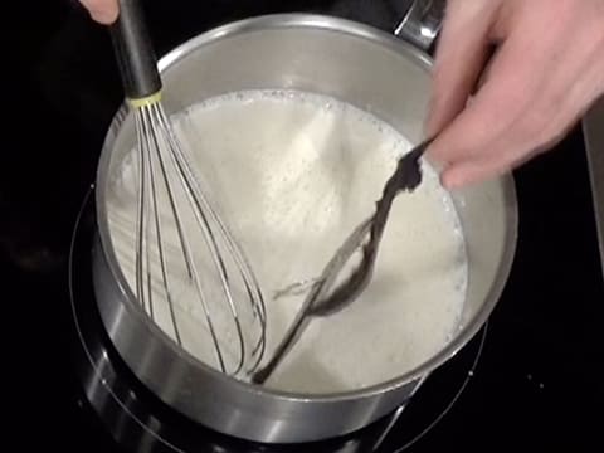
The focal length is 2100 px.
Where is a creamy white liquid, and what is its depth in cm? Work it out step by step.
Position in the image: (301, 228)
Endpoints: (175, 117), (444, 344)
Apparent size = √((444 − 175)² + (344 − 117)²) = 352 px
Real size ≈ 16.0 cm
Depth = focal length × real size ÷ apparent size = 2100 × 16.0 ÷ 352 = 95.5 cm
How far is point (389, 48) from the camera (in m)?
0.943
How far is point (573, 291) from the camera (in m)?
0.975
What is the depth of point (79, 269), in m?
0.930
